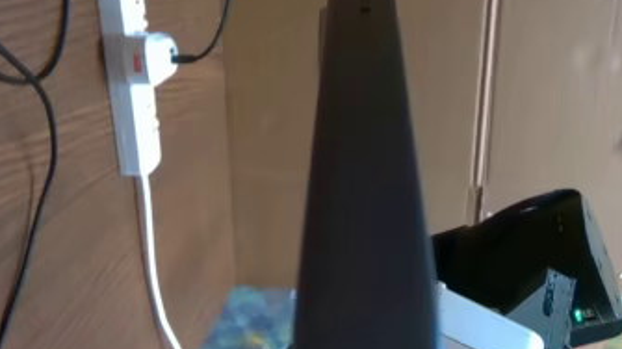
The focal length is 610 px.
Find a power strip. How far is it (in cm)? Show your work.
Position in the image: (138, 51)
Endpoints: (108, 77), (174, 69)
Span in pixels = √((174 − 108)² + (77 − 69)²) = 66 px
Physical span ≈ 6.6 cm
Depth = focal length × physical span / span in pixels = 610 × 6.6 / 66 = 61.0 cm
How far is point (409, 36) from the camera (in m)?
0.98
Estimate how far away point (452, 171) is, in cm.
104.9
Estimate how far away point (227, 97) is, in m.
1.03
